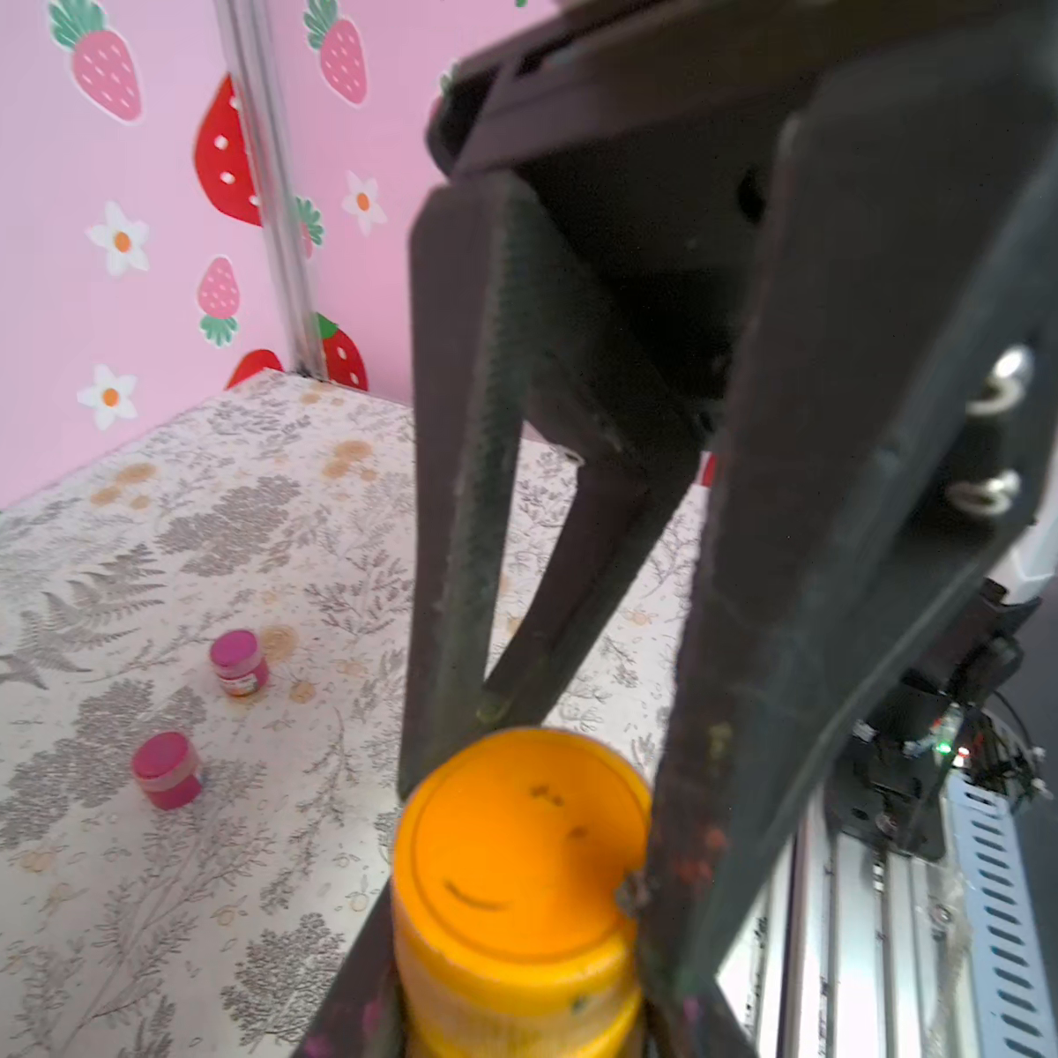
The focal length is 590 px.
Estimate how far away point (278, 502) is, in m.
0.596
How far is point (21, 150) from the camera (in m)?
0.504
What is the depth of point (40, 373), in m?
0.565
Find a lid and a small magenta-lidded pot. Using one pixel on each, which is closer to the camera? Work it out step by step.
Lid: pixel (520, 843), depth ~ 6.9 cm
Small magenta-lidded pot: pixel (167, 762), depth ~ 35.4 cm
Comparison: 6.9 < 35.4
Closer: lid
